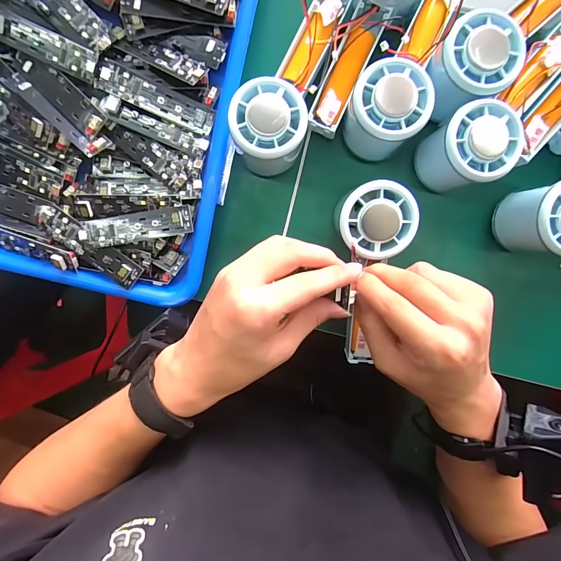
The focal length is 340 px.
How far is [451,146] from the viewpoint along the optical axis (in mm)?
245

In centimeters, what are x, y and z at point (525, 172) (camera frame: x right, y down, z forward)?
(22.2, -9.8, 30.7)

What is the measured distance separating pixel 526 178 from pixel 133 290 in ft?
1.21

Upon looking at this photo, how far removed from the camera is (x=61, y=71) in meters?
0.28

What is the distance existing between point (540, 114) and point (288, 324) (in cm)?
25.9

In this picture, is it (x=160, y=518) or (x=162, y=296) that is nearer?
(x=160, y=518)

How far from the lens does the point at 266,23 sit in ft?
1.02

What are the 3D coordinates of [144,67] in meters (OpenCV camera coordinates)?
(-0.113, -0.177, 0.283)

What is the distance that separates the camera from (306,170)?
30.9 cm

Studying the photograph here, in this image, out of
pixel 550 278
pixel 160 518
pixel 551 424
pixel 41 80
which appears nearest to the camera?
pixel 160 518

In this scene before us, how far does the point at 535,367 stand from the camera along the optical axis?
18.47 inches

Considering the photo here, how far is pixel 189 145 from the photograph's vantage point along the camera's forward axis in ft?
0.96

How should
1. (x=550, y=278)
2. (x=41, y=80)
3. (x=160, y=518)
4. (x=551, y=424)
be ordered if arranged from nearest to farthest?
(x=160, y=518) → (x=551, y=424) → (x=41, y=80) → (x=550, y=278)

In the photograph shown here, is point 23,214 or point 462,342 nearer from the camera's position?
point 462,342

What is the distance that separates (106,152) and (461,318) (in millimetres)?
308

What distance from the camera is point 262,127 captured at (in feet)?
0.80

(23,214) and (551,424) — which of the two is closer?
(551,424)

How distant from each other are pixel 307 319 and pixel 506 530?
254 millimetres

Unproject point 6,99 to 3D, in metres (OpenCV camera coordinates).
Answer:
(-0.237, -0.157, 0.294)

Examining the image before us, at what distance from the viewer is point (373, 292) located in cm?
23.4

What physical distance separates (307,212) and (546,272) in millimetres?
362

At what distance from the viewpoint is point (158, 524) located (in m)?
0.20

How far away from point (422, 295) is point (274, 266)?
3.92 inches
